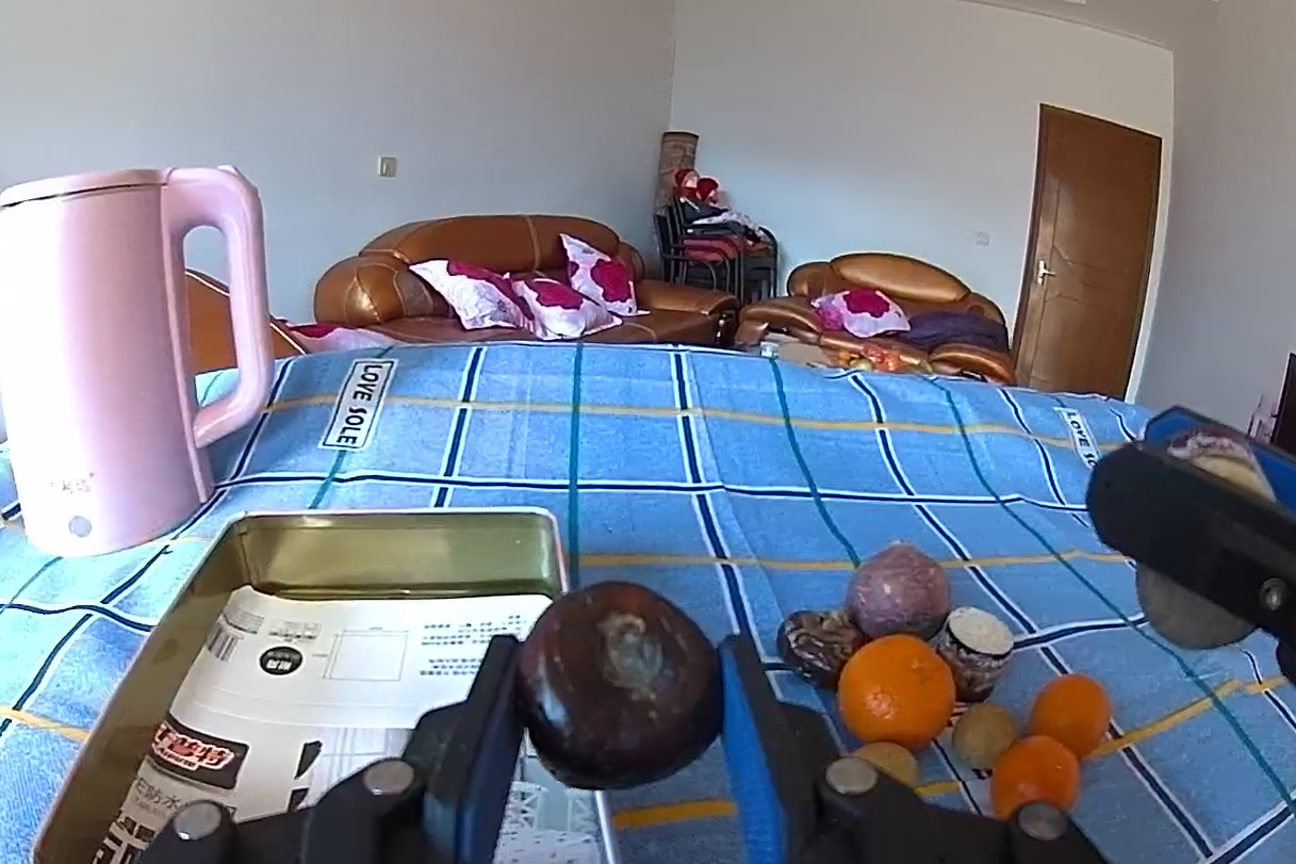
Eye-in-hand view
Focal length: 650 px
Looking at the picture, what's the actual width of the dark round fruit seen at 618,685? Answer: 35 millimetres.
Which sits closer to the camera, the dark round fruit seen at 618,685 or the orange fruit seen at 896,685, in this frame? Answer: The dark round fruit.
